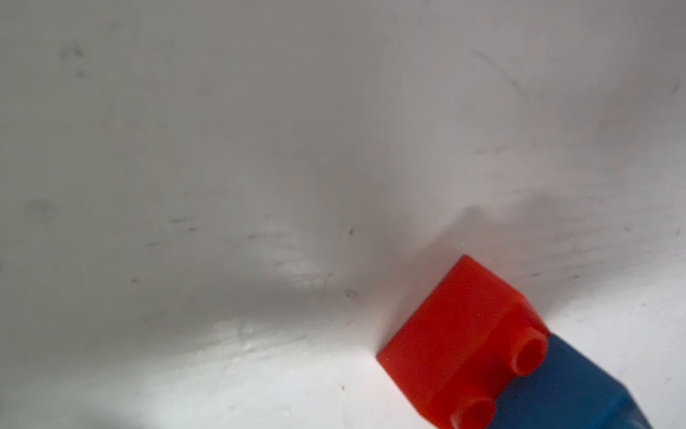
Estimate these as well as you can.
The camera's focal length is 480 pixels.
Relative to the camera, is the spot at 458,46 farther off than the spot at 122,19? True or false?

true

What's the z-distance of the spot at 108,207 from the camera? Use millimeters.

75

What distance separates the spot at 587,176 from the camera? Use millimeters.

116

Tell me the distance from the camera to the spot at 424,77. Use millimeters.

88

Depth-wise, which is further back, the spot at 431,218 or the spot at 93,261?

spot at 431,218

